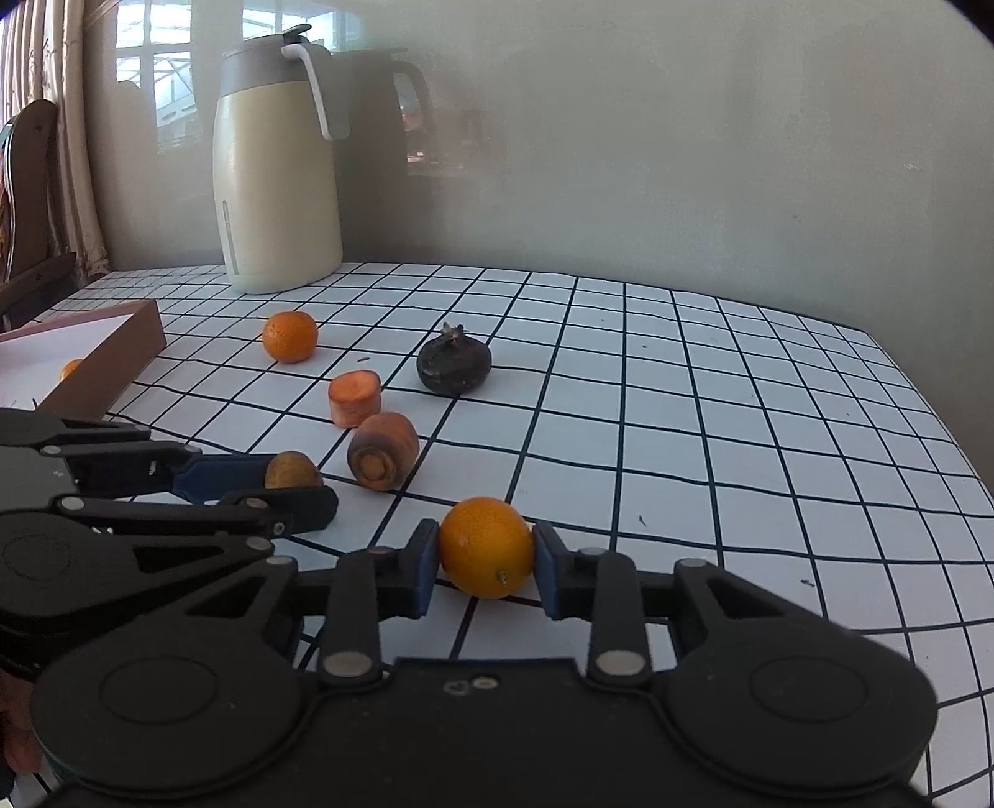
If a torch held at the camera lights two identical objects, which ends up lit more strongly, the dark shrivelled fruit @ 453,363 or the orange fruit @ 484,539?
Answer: the orange fruit
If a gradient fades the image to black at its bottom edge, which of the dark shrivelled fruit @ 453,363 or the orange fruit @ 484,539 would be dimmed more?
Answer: the orange fruit
